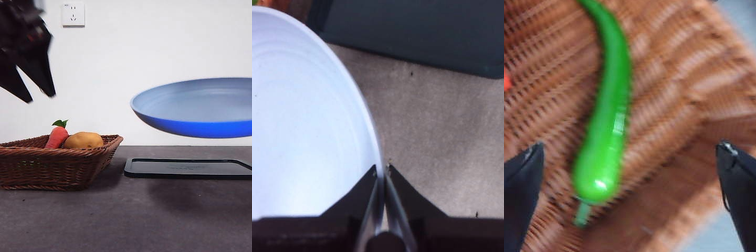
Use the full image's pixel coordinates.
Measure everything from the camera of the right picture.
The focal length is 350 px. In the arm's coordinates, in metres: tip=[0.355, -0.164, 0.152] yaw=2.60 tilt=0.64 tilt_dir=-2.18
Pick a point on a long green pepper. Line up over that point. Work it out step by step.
Long green pepper: pixel (606, 111)
Spot straight below the gripper: (623, 166)
Gap right in the image: about -0.012 m
Gap up in the image: about 0.037 m
Image right, in the arm's axes = (cos(yaw), sin(yaw)) = (cos(2.60), sin(2.60)) = (-0.857, 0.516)
Image up, in the arm's axes = (-sin(yaw), cos(yaw)) = (-0.516, -0.857)
Move = gap right * image right + gap up * image up = -0.012 * (-0.857, 0.516) + 0.037 * (-0.516, -0.857) = (-0.009, -0.038) m
Target = tip + move = (0.355, -0.164) + (-0.009, -0.038) = (0.346, -0.202) m
Length of the move = sqrt((-0.009)^2 + (-0.038)^2) = 0.039 m
Lined up before moving (within 0.02 m)? 0.039 >= 0.02, so no
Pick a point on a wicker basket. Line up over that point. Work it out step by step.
Wicker basket: pixel (687, 91)
Spot straight below the gripper: (623, 166)
Gap right in the image: about 0.051 m
Gap up in the image: about 0.059 m
Image right, in the arm's axes = (cos(yaw), sin(yaw)) = (cos(2.60), sin(2.60)) = (-0.857, 0.516)
Image up, in the arm's axes = (-sin(yaw), cos(yaw)) = (-0.516, -0.857)
Move = gap right * image right + gap up * image up = 0.051 * (-0.857, 0.516) + 0.059 * (-0.516, -0.857) = (-0.074, -0.024) m
Target = tip + move = (0.355, -0.164) + (-0.074, -0.024) = (0.281, -0.188) m
Length of the move = sqrt((-0.074)^2 + (-0.024)^2) = 0.078 m
Lined up before moving (within 0.02 m)? 0.078 >= 0.02, so no
